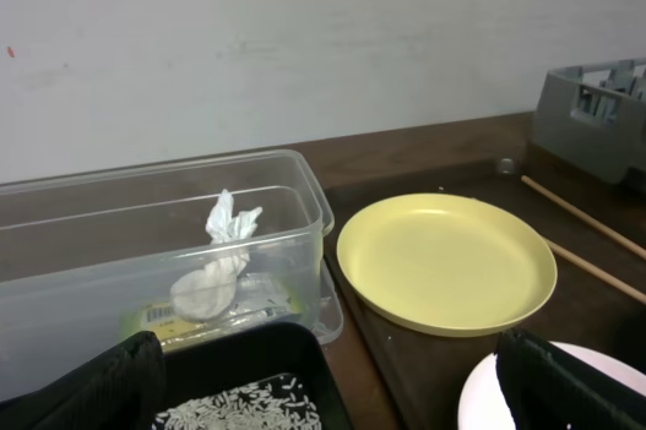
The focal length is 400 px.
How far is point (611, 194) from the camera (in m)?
0.457
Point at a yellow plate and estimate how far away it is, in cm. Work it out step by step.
Pixel: (449, 265)
Opposite edges: (337, 247), (555, 283)
Size in pixels = √((555 − 337)² + (283 − 247)²) = 221 px
Physical size ≈ 17.9 cm
Depth = focal length × physical size / size in pixels = 400 × 17.9 / 221 = 32.4 cm
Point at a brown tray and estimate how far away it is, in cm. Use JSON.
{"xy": [590, 317], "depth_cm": 30.4}
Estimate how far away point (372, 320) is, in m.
0.309
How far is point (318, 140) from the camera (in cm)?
61.9
